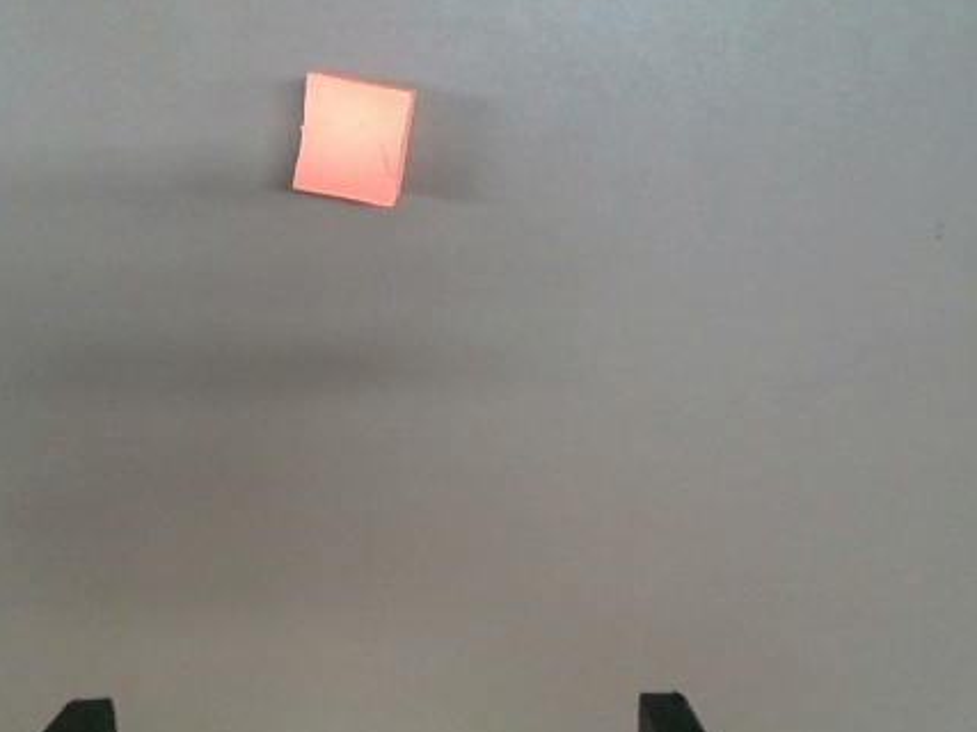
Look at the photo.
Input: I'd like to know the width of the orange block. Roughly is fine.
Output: 6 centimetres
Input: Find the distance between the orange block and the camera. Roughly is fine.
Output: 48 centimetres
